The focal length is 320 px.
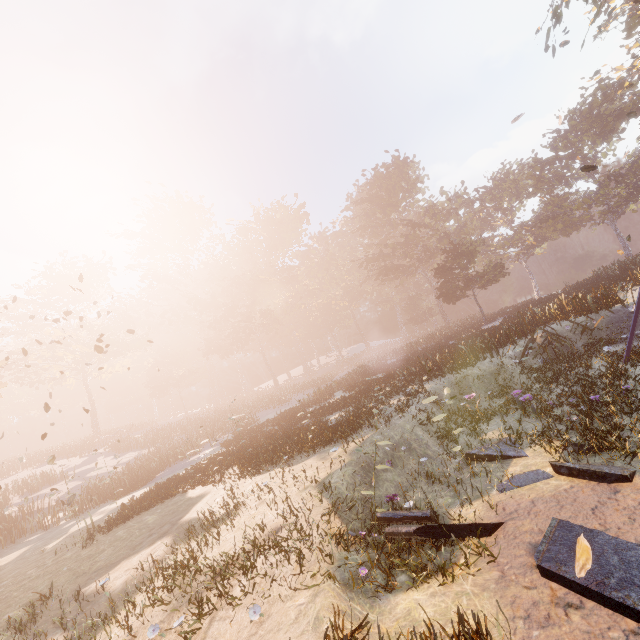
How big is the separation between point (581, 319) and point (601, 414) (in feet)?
32.2

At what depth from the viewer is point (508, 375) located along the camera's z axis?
41.0 ft

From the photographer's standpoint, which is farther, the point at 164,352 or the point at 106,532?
the point at 164,352

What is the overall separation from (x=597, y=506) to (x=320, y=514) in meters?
4.87

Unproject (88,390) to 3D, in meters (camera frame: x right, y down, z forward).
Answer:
(-33.19, 10.11, 45.88)

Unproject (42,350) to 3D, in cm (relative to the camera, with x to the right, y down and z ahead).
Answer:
(-3545, 390, 4088)

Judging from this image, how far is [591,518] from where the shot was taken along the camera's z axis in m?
4.86

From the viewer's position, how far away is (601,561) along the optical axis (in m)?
4.06

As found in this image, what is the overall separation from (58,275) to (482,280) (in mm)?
53321

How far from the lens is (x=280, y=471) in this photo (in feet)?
33.7

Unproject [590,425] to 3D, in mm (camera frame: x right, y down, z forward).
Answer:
(5960, 2325, 7051)

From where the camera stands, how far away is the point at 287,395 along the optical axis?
1829 inches

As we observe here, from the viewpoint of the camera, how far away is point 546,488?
595 cm

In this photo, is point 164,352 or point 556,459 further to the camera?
point 164,352

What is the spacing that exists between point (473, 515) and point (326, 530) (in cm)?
284

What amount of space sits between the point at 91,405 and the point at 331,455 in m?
48.9

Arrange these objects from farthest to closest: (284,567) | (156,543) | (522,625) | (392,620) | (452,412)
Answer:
(452,412) → (156,543) → (284,567) → (392,620) → (522,625)

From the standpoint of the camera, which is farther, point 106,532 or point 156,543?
point 106,532

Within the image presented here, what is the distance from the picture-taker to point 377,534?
6.82 metres

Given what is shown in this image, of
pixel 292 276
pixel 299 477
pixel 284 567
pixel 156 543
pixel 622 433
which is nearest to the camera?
pixel 284 567

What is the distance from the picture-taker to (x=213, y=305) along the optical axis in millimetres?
51906

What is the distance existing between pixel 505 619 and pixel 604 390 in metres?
7.34

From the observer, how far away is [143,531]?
11219 mm
